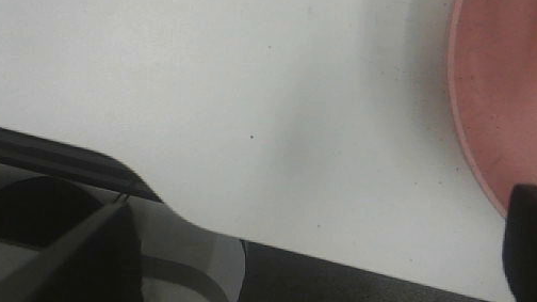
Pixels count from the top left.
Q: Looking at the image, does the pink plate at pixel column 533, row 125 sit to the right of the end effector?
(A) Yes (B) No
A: A
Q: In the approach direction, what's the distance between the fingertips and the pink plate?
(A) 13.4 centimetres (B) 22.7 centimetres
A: A
